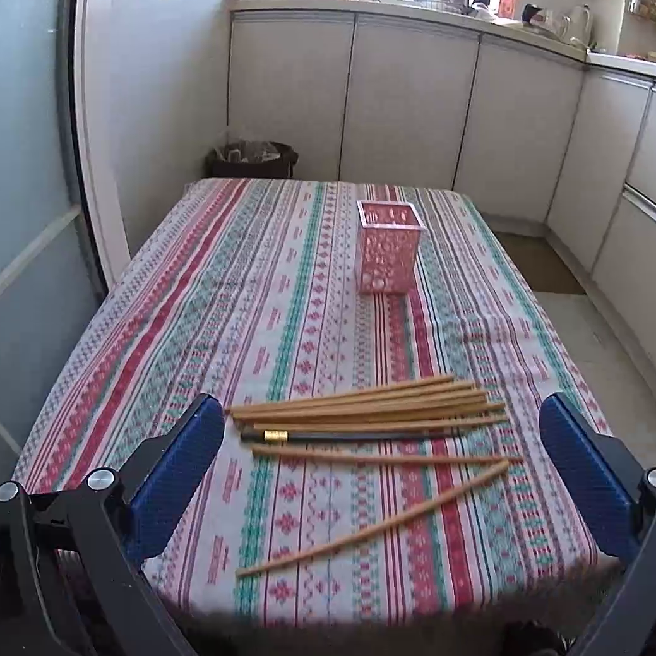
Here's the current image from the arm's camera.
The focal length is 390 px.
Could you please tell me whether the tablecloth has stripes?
Yes, it has stripes.

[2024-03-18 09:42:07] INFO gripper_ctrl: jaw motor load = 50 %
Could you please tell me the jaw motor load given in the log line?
It is 50 %.

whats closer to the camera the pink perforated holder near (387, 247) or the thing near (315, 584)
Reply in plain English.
I'd say the thing near (315, 584).

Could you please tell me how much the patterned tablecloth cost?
I'm sorry, but the photo can't tell me its price.

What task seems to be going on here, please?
Probably putting chopsticks into a holder.

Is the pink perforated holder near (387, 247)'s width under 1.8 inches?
No.

